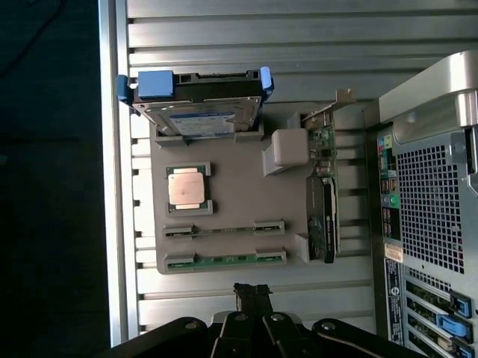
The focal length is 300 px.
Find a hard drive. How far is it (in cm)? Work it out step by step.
Position in the image: (193, 106)
Opposite edges: (130, 106), (263, 101)
Size in pixels = √((263 − 130)² + (106 − 101)²) = 133 px
Physical size ≈ 10.6 cm
Distance from the camera = focal length × physical size ÷ size in pixels = 300 × 10.6 ÷ 133 = 23.9 cm
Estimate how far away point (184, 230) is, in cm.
34.6
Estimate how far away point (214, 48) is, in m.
0.387
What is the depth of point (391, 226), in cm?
34.6
